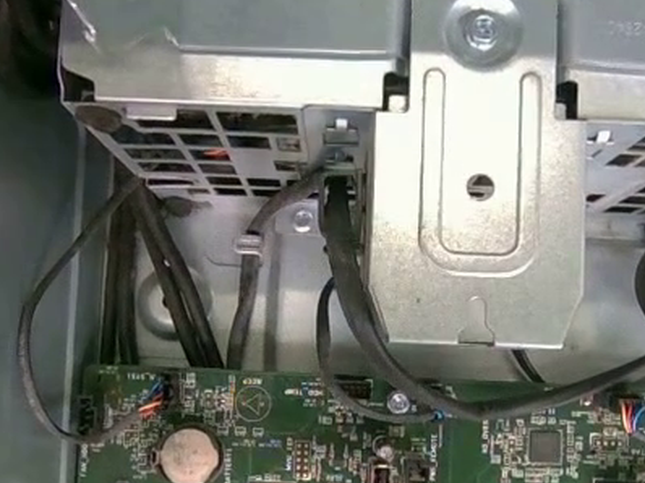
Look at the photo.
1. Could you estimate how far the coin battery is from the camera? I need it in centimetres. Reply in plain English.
21.7 centimeters.
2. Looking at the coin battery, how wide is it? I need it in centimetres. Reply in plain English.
2.2 centimeters, roughly.
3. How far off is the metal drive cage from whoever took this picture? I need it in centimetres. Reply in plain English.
It's 14.5 centimeters away.
